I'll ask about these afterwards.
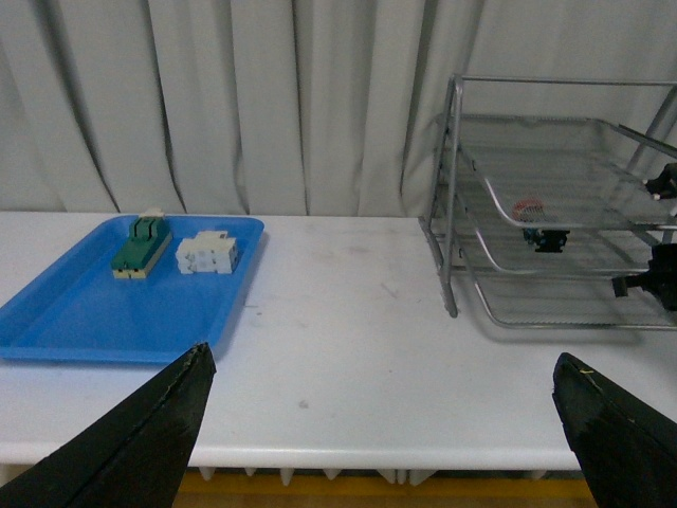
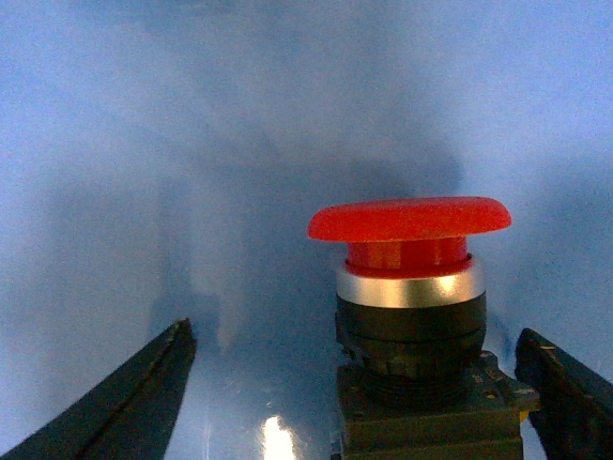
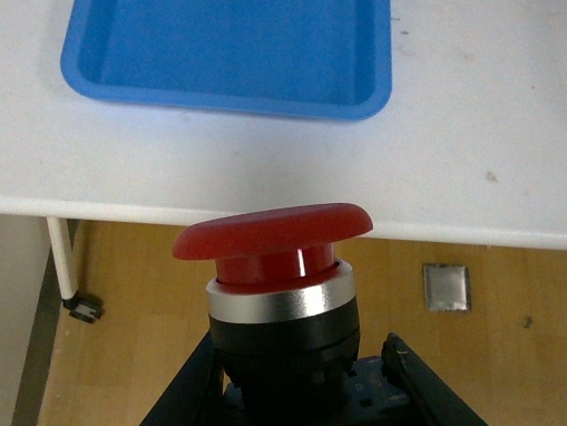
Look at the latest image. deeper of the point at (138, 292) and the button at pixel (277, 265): The point at (138, 292).
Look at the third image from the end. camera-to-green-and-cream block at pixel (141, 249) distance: 0.60 m.
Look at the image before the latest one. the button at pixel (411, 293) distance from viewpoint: 0.07 m.
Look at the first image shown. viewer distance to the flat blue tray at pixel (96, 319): 0.52 m.
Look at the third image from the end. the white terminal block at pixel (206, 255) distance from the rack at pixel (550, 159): 0.56 m.
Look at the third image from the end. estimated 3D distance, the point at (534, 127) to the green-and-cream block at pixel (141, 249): 0.63 m.
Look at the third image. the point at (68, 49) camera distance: 0.35 m.
